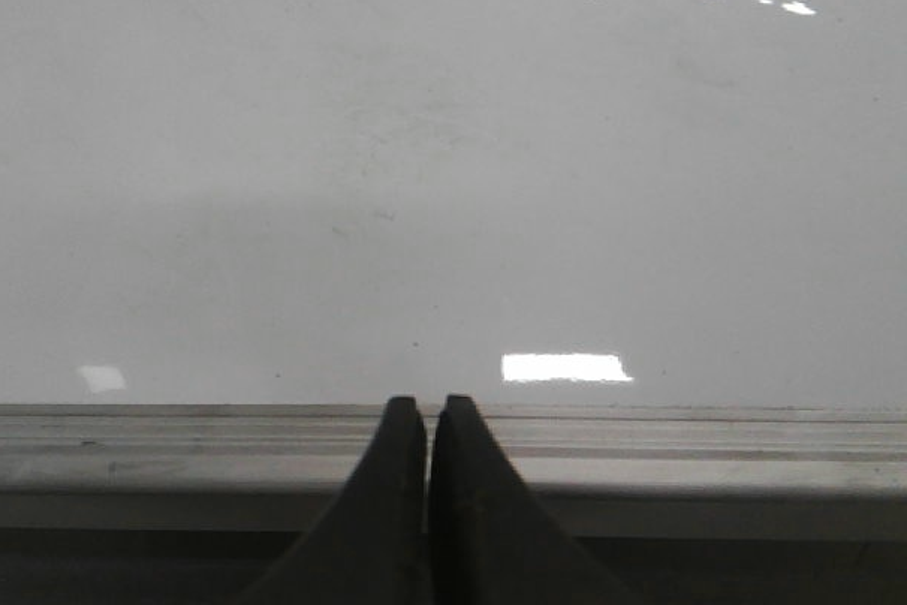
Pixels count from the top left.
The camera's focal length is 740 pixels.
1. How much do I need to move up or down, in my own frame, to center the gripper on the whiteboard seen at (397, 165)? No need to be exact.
23 millimetres up
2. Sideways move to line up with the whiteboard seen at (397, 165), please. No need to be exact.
7 millimetres left
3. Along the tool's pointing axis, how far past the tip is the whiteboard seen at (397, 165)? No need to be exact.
Roughly 89 millimetres
